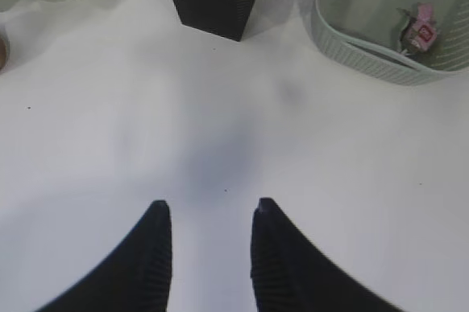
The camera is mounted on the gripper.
The forward offset of the pen holder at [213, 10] from the gripper's fingertips along the gripper's axis is 29.7 cm.
The pen holder is positioned to the gripper's right.
To point right at the pen holder, the image-frame shift for the gripper is up.
